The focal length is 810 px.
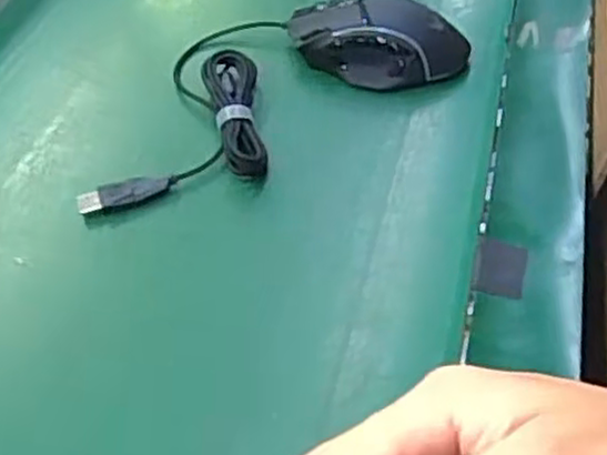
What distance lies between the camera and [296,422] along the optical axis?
1.224 feet

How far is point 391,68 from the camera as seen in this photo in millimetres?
506

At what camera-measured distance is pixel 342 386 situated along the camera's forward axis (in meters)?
0.38

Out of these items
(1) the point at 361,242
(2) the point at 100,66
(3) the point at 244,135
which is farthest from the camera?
(2) the point at 100,66

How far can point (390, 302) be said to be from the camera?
0.41 metres

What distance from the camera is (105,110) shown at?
54.5 centimetres

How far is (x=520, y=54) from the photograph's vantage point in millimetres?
530

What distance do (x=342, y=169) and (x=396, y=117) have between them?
5.9 centimetres

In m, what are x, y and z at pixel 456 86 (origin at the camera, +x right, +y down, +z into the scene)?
(0.098, -0.091, 0.519)

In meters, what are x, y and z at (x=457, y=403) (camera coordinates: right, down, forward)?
(0.045, 0.052, 0.242)

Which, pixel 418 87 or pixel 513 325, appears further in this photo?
pixel 418 87

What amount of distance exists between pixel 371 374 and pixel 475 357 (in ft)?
0.16

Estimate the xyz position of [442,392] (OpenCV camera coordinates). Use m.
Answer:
(0.041, 0.049, 0.246)

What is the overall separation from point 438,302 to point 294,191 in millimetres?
106

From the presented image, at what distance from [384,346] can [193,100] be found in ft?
0.71

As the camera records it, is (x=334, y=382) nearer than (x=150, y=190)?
Yes

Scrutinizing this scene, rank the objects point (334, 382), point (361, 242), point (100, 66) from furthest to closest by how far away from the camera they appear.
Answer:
1. point (100, 66)
2. point (361, 242)
3. point (334, 382)

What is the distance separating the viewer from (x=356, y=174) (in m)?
0.47

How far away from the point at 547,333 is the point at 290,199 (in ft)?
0.51

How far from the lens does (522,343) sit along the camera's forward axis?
1.232 ft

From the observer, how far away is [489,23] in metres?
0.56

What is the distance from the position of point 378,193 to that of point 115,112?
20.3cm

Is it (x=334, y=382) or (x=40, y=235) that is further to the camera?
(x=40, y=235)
